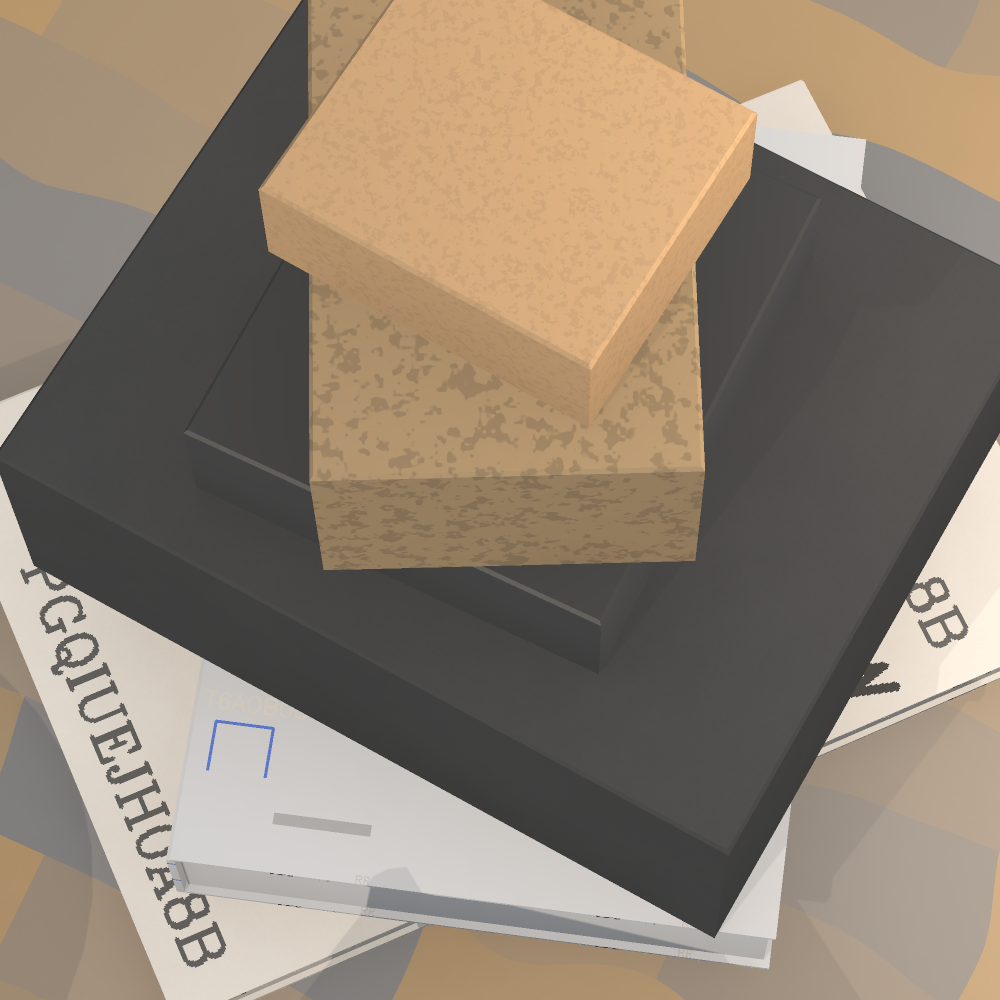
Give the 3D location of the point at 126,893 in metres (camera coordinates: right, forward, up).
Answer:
(-0.090, 0.869, -0.095)

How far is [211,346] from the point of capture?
0.814 meters

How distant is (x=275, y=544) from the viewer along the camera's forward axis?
796mm

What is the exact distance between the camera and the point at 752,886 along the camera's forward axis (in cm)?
83.8

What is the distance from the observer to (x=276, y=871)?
841 millimetres

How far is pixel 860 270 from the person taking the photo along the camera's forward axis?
0.819 metres

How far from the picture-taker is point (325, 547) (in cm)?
74.5

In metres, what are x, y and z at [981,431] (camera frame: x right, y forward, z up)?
(0.112, 0.832, 0.016)

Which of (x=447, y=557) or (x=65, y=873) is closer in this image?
(x=447, y=557)

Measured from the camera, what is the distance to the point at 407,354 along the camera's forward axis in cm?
72.0

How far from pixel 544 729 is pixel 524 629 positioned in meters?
0.022

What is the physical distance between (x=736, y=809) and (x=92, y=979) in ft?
0.613

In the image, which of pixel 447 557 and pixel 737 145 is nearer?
pixel 737 145

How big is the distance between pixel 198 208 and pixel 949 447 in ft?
0.592

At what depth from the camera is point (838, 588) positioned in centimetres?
79.1

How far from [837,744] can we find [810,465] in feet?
0.371

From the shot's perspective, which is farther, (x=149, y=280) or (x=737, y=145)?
(x=149, y=280)
